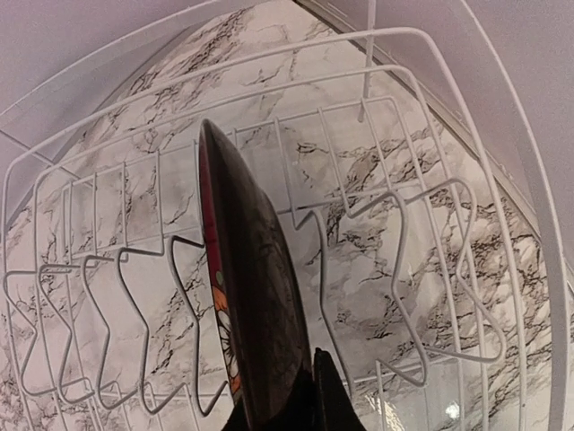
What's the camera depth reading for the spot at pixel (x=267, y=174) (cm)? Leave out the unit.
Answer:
21.6
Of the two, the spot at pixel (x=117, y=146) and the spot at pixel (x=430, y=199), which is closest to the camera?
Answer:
spot at pixel (x=430, y=199)
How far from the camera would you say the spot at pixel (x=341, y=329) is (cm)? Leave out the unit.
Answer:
19.0
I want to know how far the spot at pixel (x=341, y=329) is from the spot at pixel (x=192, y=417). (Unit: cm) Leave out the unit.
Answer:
13.3
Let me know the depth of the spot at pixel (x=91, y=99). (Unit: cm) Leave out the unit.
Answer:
25.3
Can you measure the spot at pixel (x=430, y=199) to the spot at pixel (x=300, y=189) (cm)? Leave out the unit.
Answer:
9.1
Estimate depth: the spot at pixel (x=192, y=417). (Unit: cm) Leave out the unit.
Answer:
19.5
